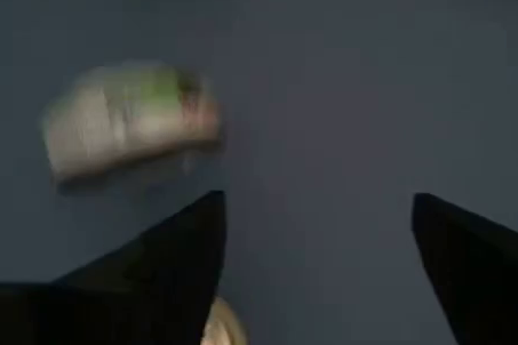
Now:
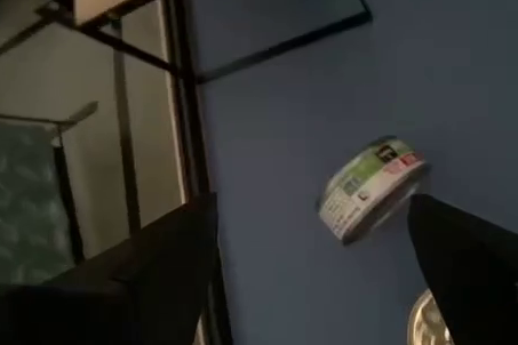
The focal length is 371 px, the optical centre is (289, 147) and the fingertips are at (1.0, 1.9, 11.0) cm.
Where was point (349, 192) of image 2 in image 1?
[113, 113]
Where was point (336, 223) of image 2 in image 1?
[68, 148]
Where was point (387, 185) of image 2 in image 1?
[166, 138]
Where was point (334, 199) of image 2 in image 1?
[84, 114]
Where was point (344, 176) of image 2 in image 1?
[116, 86]
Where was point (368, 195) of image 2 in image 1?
[137, 135]
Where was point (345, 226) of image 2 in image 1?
[81, 163]
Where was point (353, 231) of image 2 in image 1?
[93, 176]
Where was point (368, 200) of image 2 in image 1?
[134, 143]
